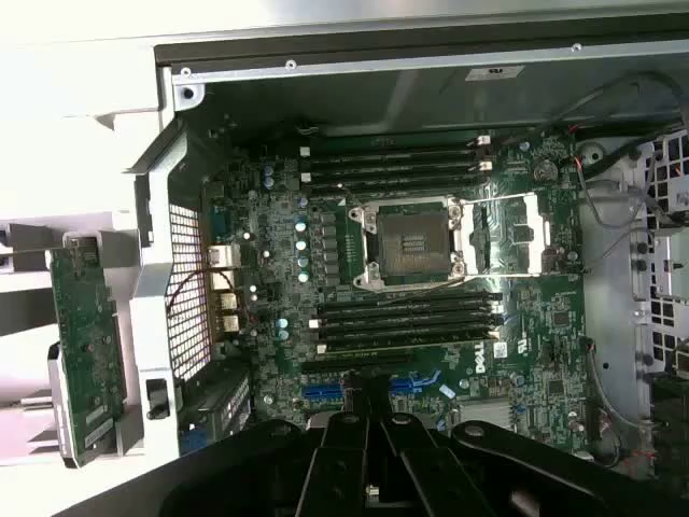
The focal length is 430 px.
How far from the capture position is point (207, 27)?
195 mm

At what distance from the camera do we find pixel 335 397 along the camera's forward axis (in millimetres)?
350

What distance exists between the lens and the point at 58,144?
361mm

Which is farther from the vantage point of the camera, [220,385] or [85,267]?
[85,267]

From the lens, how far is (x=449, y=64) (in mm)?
201

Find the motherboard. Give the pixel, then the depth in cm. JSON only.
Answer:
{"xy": [431, 323], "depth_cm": 35.1}

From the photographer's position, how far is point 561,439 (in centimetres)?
35.8

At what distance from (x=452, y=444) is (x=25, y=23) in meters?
0.246

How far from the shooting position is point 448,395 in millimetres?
355

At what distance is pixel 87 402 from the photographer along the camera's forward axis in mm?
303

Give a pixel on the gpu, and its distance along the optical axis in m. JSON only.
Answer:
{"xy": [86, 345], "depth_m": 0.304}

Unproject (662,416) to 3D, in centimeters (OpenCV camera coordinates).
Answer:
(23.4, 11.2, 30.7)

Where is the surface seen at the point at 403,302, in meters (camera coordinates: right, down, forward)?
(0.049, 0.032, 0.351)

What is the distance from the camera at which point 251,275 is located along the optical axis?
0.346 metres

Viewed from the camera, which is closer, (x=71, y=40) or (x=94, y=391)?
(x=71, y=40)

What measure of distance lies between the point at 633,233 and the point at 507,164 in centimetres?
13.2

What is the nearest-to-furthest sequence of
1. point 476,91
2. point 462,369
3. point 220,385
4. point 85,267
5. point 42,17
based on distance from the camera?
point 42,17, point 476,91, point 220,385, point 85,267, point 462,369

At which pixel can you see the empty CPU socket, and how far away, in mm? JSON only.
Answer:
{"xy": [415, 242], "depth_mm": 349}

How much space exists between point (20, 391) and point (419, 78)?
0.406 meters

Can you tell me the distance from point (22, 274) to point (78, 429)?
0.148 metres
